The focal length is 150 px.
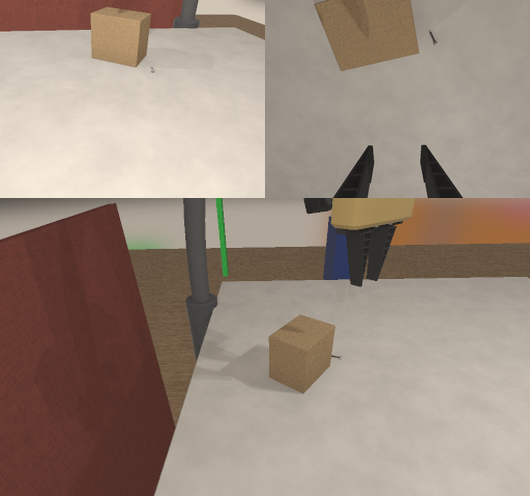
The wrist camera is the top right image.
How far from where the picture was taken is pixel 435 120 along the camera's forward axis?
1.123 feet

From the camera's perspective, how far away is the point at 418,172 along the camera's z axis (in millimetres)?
417

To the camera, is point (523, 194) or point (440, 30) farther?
point (523, 194)

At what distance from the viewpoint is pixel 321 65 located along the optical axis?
29.3cm

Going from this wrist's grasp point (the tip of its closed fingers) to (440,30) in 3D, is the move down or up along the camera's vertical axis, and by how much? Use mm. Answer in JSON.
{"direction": "up", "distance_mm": 160}

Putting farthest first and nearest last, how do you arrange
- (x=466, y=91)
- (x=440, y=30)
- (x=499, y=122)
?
(x=499, y=122)
(x=466, y=91)
(x=440, y=30)

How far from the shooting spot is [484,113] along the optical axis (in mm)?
331

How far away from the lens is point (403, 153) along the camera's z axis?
0.387 meters

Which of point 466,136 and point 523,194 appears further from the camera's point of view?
point 523,194

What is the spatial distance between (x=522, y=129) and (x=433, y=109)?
21.2 centimetres

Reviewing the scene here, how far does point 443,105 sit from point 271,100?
1.213 ft

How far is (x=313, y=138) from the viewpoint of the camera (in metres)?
0.373

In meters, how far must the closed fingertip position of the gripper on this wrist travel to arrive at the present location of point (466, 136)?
0.296

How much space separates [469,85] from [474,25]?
108 millimetres

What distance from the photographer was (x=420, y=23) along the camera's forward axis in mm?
257

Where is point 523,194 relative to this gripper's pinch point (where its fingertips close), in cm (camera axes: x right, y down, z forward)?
(37.2, 23.9, 33.1)

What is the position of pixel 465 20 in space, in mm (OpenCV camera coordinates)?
(113, -131, 253)

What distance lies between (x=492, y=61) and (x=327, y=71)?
0.314 meters

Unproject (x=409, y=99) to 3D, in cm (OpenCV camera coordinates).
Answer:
(2.4, 0.2, 32.0)

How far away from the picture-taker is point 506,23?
254 millimetres

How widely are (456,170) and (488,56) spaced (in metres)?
0.298

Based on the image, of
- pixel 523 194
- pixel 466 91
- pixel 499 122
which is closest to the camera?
pixel 466 91

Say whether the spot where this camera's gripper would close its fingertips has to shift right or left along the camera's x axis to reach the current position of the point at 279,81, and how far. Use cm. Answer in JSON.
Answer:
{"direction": "left", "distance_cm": 23.9}

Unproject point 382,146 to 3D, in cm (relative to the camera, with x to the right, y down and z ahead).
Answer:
(-3.8, 11.7, 37.9)

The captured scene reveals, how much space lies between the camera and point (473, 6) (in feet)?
0.801

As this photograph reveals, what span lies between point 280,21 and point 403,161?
39.3 centimetres

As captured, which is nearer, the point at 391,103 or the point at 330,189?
the point at 391,103
